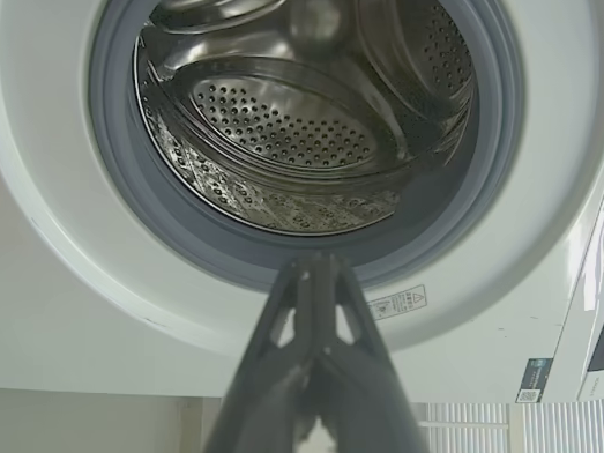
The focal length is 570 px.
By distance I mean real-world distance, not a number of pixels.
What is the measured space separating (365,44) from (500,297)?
1.415ft

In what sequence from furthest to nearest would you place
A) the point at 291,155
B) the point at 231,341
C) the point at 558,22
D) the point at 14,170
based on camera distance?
the point at 291,155 → the point at 231,341 → the point at 14,170 → the point at 558,22

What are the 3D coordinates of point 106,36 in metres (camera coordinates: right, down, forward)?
(-0.148, -0.144, 0.441)

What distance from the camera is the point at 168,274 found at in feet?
1.836

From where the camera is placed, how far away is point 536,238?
50.0 centimetres

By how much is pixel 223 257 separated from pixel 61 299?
165 mm

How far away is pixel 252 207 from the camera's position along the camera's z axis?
590mm

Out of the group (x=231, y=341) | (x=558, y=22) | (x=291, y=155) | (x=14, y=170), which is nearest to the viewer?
(x=558, y=22)

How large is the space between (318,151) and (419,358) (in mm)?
400

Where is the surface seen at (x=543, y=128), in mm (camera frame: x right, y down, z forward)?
(191, -77, 447)

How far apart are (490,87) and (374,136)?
16.29 inches

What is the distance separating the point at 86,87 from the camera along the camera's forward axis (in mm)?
465

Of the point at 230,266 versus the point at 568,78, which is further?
the point at 230,266

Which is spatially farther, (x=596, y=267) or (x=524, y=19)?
(x=596, y=267)

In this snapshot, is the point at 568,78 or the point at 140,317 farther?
the point at 140,317

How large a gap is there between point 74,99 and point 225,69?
396 mm

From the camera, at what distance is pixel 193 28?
32.04 inches

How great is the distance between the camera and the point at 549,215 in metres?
0.486

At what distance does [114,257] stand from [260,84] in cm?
38.9

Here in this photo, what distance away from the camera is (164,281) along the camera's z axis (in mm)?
564

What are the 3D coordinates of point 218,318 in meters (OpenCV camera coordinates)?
(-0.085, 0.094, 0.584)

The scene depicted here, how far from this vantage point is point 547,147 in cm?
45.4

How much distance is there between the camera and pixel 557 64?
41.9 centimetres
